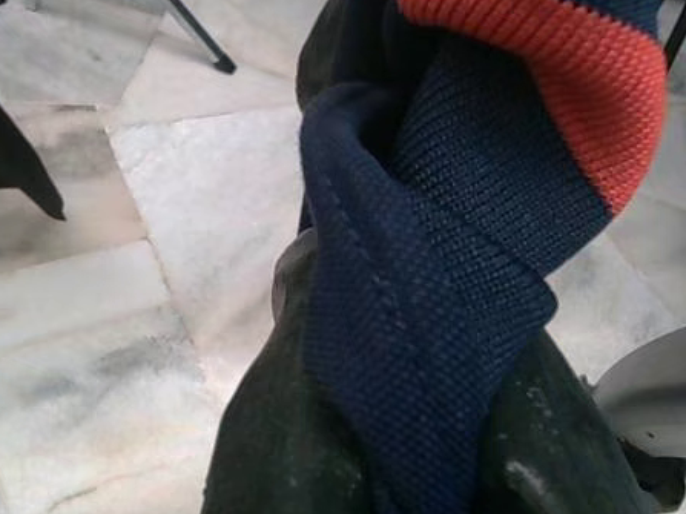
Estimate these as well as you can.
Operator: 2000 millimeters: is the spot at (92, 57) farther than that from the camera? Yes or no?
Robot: no
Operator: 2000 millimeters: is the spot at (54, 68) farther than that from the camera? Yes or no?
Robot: no
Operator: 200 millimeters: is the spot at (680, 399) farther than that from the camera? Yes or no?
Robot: yes
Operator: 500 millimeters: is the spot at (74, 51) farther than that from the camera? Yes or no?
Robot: yes
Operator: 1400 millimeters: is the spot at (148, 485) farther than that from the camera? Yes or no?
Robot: no
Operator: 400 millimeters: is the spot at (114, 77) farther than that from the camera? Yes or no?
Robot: yes
